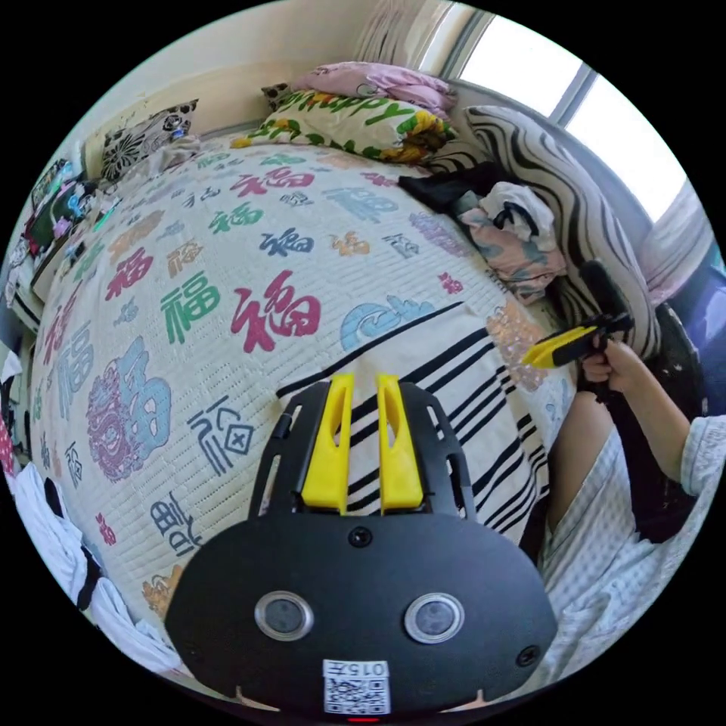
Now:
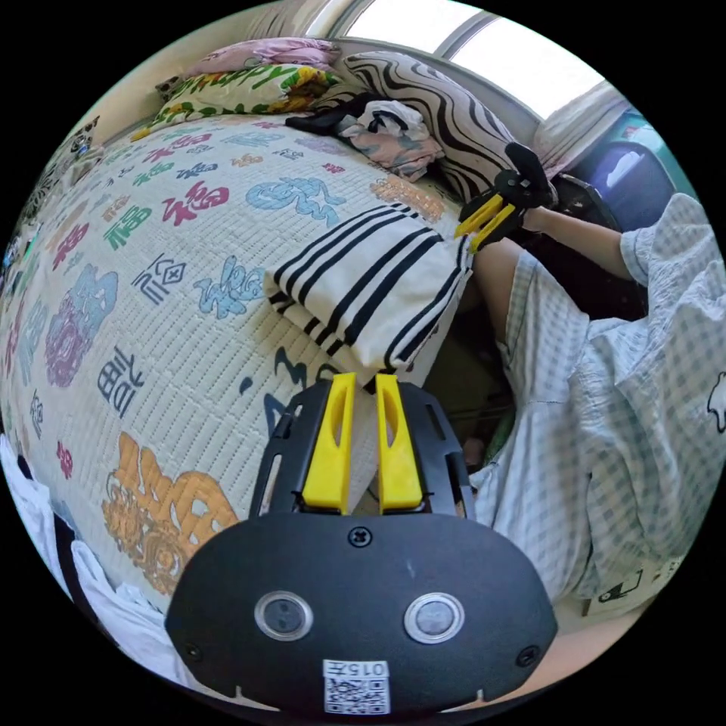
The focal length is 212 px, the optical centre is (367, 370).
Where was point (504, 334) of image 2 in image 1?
[554, 527]
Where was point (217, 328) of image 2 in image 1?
hidden
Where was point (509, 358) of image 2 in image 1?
[547, 552]
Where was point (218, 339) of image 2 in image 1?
hidden
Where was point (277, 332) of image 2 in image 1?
hidden
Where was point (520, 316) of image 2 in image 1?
[577, 519]
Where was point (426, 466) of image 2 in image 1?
on the gripper
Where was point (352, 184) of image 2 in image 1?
[470, 323]
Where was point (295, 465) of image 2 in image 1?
on the gripper
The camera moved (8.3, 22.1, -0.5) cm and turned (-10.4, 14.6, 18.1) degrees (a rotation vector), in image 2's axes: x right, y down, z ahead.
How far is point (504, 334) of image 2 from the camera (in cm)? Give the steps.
Same point in image 1: (554, 527)
Lens distortion: too large to triangulate
Depth ≈ 41.4 cm
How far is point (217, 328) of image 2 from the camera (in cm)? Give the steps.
Same point in image 1: hidden, so can't triangulate
Depth ≈ 20.3 cm
